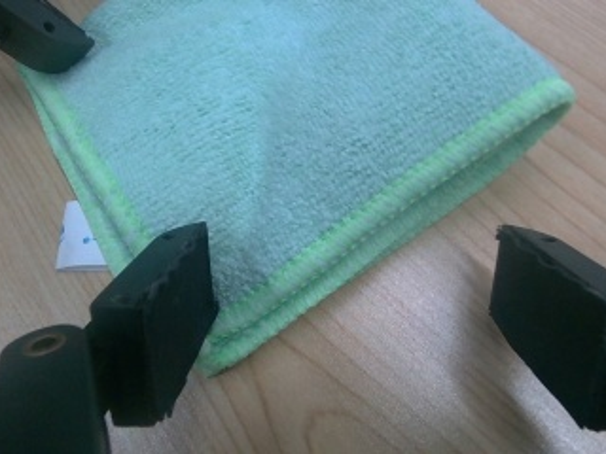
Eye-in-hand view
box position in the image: No box in view
distance from camera to point 430,320: 10.4 centimetres
the white tag depth from viewpoint: 12.3 centimetres
